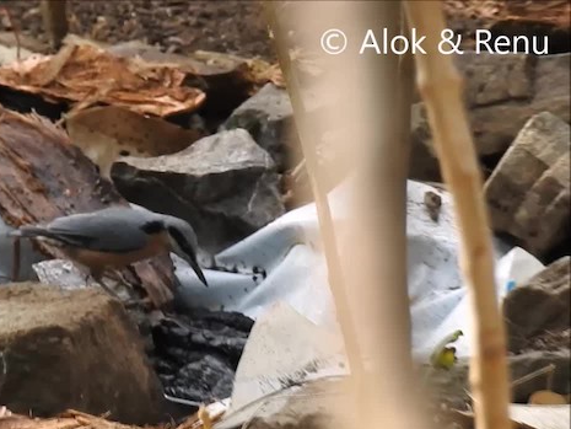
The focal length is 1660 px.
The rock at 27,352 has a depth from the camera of 86.5 cm.
